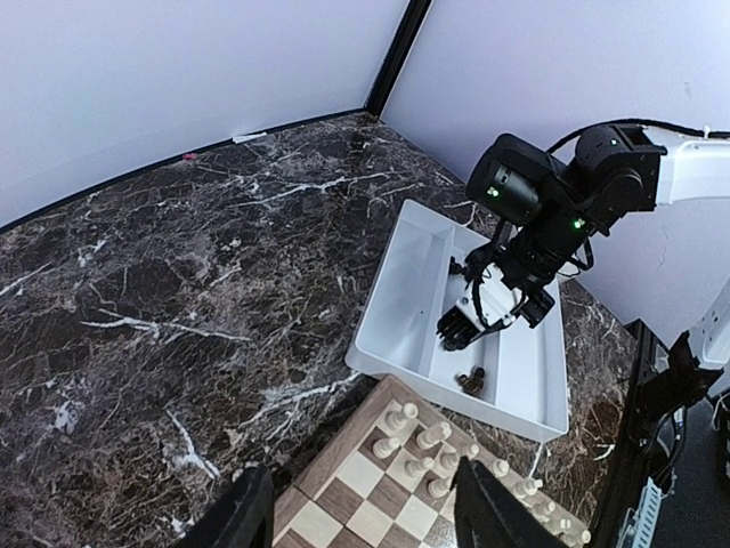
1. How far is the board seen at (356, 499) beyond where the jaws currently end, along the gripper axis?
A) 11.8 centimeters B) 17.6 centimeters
A) 11.8 centimeters
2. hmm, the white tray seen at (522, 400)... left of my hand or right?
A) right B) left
A) right
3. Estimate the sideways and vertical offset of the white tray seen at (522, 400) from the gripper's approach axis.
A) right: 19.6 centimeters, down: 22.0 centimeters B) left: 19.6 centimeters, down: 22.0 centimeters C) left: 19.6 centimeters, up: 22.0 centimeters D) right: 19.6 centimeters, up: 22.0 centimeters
A) right: 19.6 centimeters, down: 22.0 centimeters
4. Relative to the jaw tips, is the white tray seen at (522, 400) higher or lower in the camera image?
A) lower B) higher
B) higher
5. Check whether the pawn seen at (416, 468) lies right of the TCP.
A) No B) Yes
B) Yes
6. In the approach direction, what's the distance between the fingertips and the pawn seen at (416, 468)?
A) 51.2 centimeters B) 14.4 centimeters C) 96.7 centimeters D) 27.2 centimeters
B) 14.4 centimeters
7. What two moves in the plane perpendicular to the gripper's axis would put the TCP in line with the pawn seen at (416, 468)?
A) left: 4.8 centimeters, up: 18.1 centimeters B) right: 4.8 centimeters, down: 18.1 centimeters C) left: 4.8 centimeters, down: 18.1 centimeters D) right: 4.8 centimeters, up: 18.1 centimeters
B) right: 4.8 centimeters, down: 18.1 centimeters
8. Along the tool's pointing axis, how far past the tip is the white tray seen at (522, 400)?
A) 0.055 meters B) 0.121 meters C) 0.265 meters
C) 0.265 meters
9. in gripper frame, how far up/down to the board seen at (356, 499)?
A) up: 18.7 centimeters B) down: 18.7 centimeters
B) down: 18.7 centimeters
